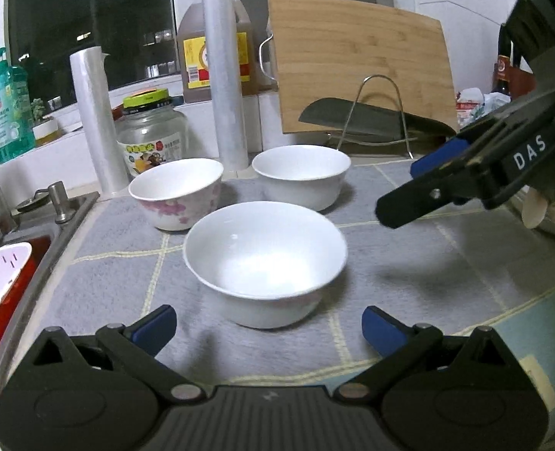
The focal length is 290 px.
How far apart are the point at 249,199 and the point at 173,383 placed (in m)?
0.299

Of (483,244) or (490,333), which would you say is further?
(483,244)

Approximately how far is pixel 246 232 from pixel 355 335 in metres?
0.114

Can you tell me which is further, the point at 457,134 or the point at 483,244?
the point at 483,244

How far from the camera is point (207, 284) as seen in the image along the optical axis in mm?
152

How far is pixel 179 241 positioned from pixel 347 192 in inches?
8.44

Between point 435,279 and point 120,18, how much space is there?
73.5 centimetres

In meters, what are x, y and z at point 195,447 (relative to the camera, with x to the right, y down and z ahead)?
(-0.014, 0.039, 0.038)

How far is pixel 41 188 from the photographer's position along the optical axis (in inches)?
17.76

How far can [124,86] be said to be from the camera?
50.6 centimetres

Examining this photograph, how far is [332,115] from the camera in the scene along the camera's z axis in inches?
16.40

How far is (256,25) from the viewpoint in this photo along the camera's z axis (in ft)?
1.444

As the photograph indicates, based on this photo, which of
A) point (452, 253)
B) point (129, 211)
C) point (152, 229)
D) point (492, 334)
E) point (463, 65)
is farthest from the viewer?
point (463, 65)

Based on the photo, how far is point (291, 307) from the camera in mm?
161

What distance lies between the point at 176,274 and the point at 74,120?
20.89 inches

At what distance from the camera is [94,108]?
0.349 m

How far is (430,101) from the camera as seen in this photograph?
44.0 cm

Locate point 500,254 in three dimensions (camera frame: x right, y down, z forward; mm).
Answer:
(242, 28, 238)

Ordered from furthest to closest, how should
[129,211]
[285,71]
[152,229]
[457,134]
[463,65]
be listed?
1. [463,65]
2. [285,71]
3. [129,211]
4. [152,229]
5. [457,134]

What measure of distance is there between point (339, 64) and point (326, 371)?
17.11 inches

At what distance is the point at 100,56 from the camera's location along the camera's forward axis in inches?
12.77

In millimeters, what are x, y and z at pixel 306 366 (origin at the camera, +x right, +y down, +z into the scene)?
(19, 88, 163)

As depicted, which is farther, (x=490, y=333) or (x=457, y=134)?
(x=457, y=134)
